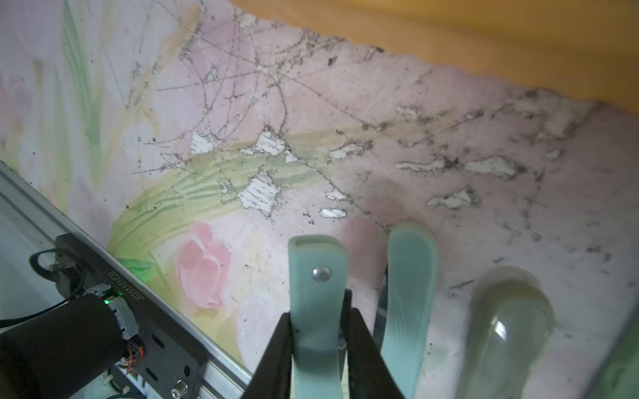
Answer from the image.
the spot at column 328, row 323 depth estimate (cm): 8.6
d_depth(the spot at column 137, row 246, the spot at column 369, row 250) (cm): 7.6
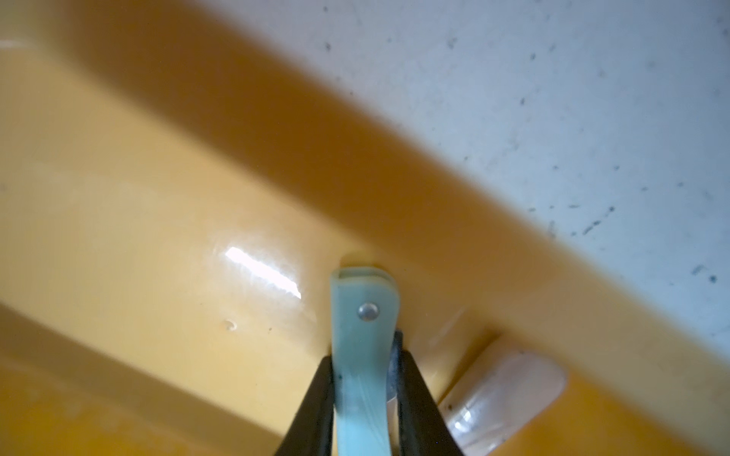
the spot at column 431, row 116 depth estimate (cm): 7.2
